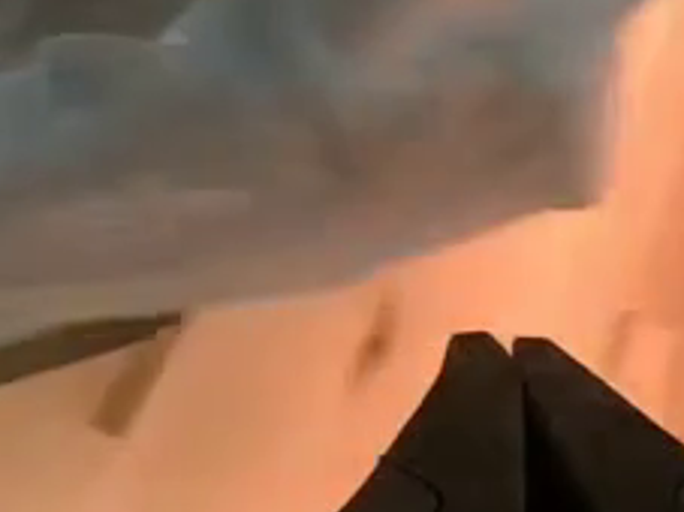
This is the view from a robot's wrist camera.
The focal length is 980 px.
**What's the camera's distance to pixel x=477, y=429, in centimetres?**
7.9 centimetres

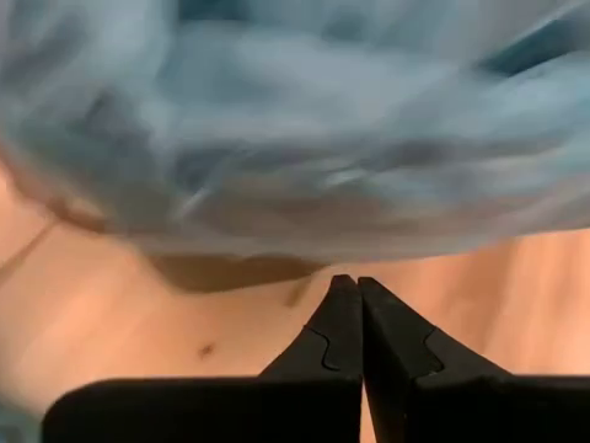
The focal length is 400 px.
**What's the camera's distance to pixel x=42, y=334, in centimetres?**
26.1 centimetres

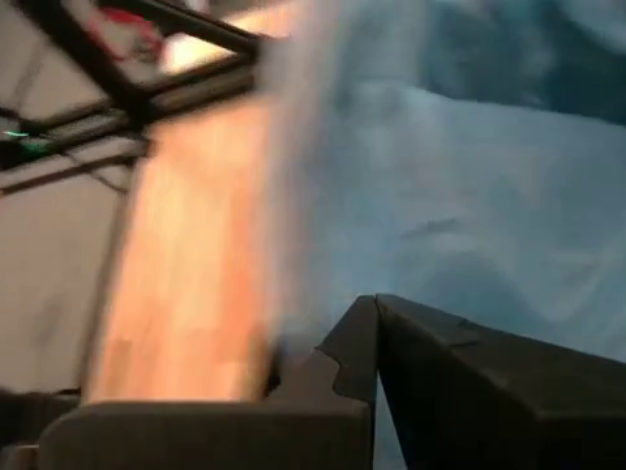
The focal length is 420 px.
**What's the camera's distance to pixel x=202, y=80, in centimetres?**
57.6 centimetres

